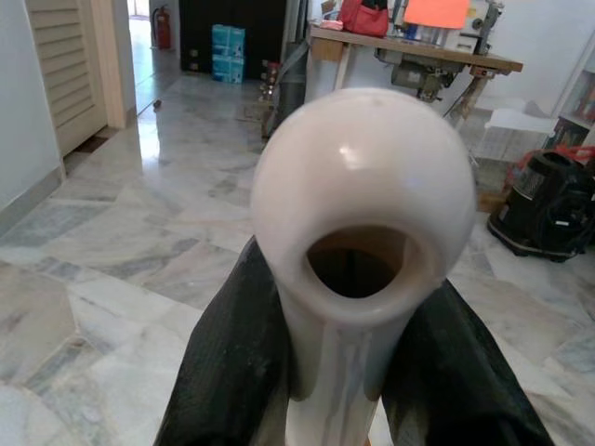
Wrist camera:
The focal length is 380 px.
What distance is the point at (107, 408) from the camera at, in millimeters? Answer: About 823 millimeters
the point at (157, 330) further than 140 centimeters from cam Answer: No
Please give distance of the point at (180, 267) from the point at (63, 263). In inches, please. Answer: About 13.6 inches
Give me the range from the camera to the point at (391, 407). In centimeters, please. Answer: About 7.4 centimeters
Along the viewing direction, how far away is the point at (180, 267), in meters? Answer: About 1.221 meters
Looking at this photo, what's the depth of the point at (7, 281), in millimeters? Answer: About 1054 millimeters
